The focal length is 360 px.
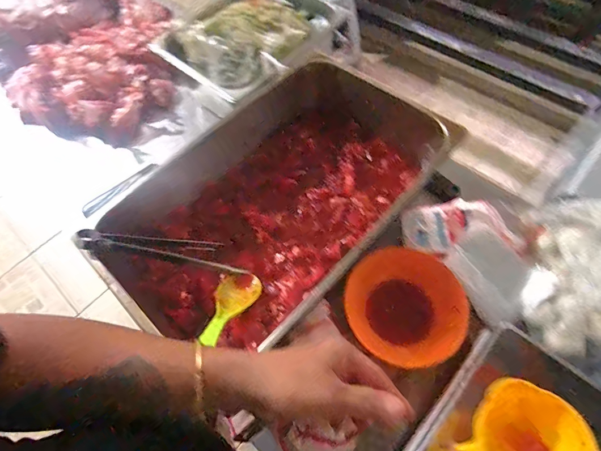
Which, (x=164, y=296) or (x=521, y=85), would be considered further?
(x=521, y=85)

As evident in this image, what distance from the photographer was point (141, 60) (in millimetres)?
826

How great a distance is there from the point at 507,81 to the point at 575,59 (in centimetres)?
26.3

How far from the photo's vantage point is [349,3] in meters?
1.754

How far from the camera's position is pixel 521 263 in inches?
21.71

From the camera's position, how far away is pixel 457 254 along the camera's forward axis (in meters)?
0.552

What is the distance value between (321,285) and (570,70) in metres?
1.807

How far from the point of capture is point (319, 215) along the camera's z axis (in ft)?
1.993

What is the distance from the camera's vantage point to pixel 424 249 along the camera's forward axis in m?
0.580

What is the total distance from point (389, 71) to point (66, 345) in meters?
2.105

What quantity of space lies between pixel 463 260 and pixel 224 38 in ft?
1.840

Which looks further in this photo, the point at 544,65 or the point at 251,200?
the point at 544,65

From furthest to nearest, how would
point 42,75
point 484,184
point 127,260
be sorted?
point 42,75
point 484,184
point 127,260

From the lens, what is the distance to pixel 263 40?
2.198 feet

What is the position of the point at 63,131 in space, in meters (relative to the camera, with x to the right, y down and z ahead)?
(-0.523, -0.208, 0.792)

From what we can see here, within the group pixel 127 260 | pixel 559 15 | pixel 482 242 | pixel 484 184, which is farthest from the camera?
pixel 559 15

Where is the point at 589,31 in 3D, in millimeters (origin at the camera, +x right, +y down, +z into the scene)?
(1244, -836, 1547)

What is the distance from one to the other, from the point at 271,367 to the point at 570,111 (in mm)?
1843

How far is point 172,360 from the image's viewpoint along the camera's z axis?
31.2 centimetres

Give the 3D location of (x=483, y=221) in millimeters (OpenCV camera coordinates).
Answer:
(303, -6, 596)

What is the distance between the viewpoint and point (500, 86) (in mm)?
1768

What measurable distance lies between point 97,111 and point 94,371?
651 mm
